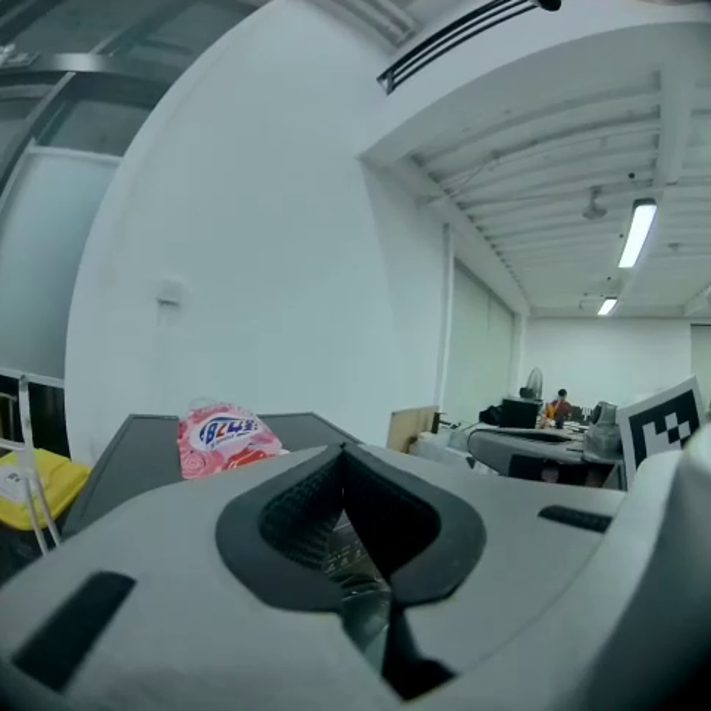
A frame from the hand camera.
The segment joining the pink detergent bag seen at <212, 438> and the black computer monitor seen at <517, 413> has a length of 2.664 m.
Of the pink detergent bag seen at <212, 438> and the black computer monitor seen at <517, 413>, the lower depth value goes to the pink detergent bag.
